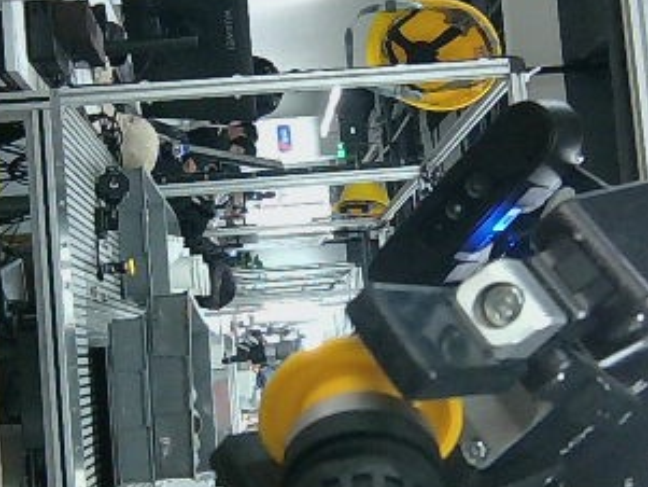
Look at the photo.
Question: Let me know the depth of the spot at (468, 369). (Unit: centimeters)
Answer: Approximately 17.4 cm.

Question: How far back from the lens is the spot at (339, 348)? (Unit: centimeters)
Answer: Approximately 19.6 cm.

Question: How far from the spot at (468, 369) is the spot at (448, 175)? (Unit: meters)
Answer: Approximately 0.169 m.

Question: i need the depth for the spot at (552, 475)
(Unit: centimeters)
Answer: Approximately 22.6 cm.

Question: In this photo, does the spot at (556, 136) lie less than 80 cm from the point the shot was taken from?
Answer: Yes.

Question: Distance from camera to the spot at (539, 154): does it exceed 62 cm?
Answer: No.

